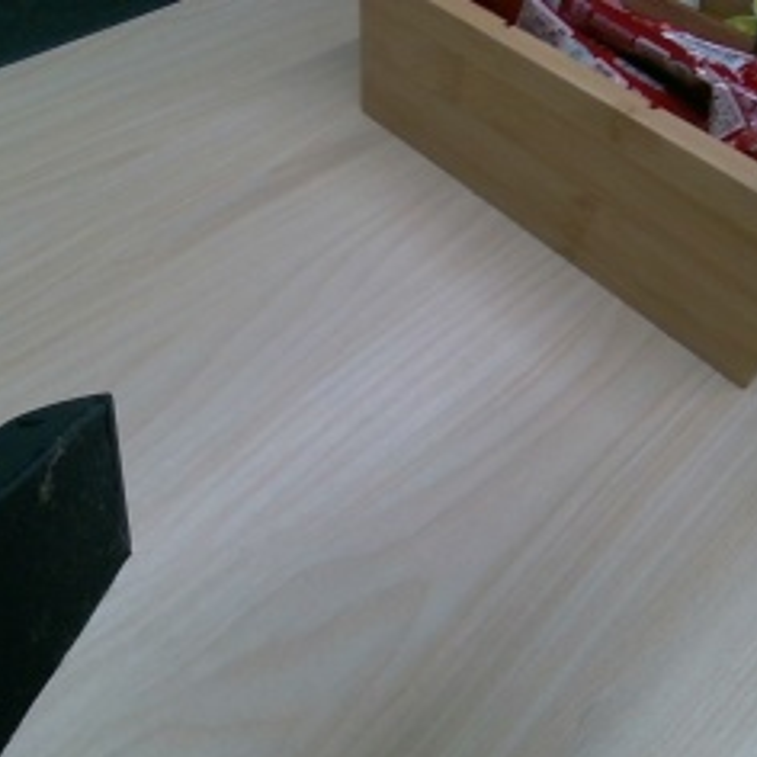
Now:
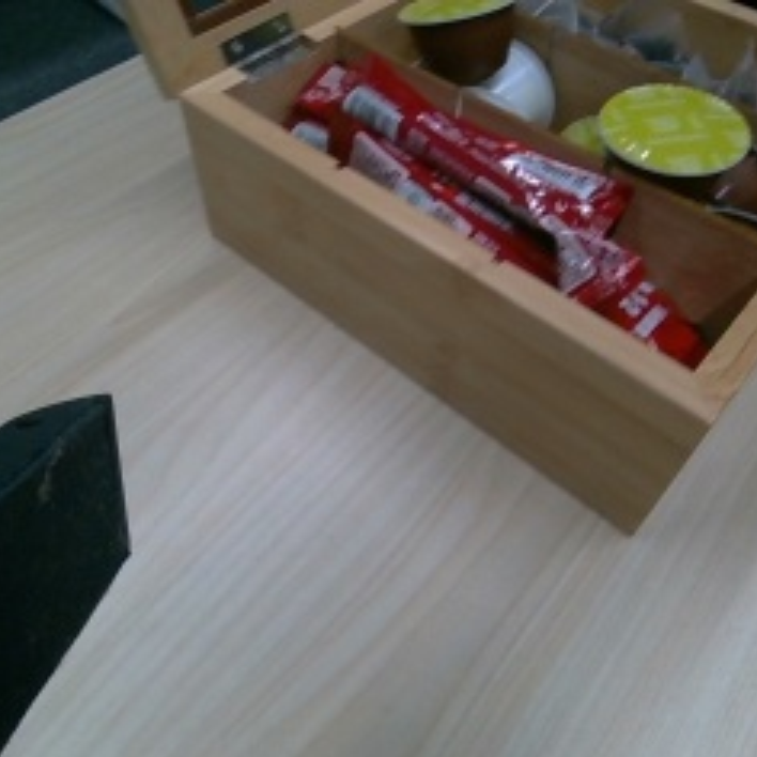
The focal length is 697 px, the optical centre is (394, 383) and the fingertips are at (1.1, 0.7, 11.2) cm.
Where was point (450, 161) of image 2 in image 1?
[612, 25]
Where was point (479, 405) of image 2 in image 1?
[609, 260]
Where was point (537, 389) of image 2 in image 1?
[674, 234]
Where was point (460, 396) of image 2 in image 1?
[591, 252]
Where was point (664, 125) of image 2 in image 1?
out of view
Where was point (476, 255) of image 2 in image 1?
[633, 101]
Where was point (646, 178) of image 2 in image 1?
out of view
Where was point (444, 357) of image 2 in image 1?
[582, 212]
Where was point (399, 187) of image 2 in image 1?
[563, 44]
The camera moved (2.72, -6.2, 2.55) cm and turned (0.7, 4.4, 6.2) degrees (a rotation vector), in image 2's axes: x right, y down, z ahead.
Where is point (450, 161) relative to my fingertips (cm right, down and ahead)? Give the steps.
Same point in image 1: (612, 25)
Lens distortion: small
Without the rotation = (612, 25) rotated by (-0.7, -4.4, -6.2) degrees = (515, 24)
Parallax in y = 24 - 161 = -137 px
Pixels from centre = 24 - 383 = -359 px
Depth = (focal length · move down - pixels from centre · move ahead) / parallax = (697 · (-6.2) - (-359) · 2.55) / (-137) = (-4321.4 - (-915.45)) / (-137) = -3405.95 / (-137) = 24.9 cm
Right of the camera = (x - centre x) · depth / focal length = (450 - 394) · 24.9 / 697 = 2.0 cm
Down from the camera = (y - centre y) · depth / focal length = (161 - 383) · 24.9 / 697 = -7.9 cm
From the fingertips = (right, down, depth) - fingertips = (2.0, -7.9, 24.9) - (1.1, 0.7, 11.2) = (0.9, -8.6, 13.7) cm
If I closed now, would that point be between the fingertips? no
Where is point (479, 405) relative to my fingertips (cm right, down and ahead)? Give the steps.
Same point in image 1: (609, 260)
Lens distortion: small
Without the rotation = (609, 260) rotated by (-0.7, -4.4, -6.2) degrees = (538, 252)
Parallax in y = 252 - 405 = -153 px
Pixels from centre = 252 - 383 = -131 px
Depth = (focal length · move down - pixels from centre · move ahead) / parallax = (697 · (-6.2) - (-131) · 2.55) / (-153) = (-4321.4 - (-334.05)) / (-153) = -3987.35 / (-153) = 26.1 cm
Right of the camera = (x - centre x) · depth / focal length = (479 - 394) · 26.1 / 697 = 3.2 cm
Down from the camera = (y - centre y) · depth / focal length = (405 - 383) · 26.1 / 697 = 0.8 cm
From the fingertips = (right, down, depth) - fingertips = (3.2, 0.8, 26.1) - (1.1, 0.7, 11.2) = (2.1, 0.1, 14.9) cm
If I closed now, would that point be between the fingertips? no
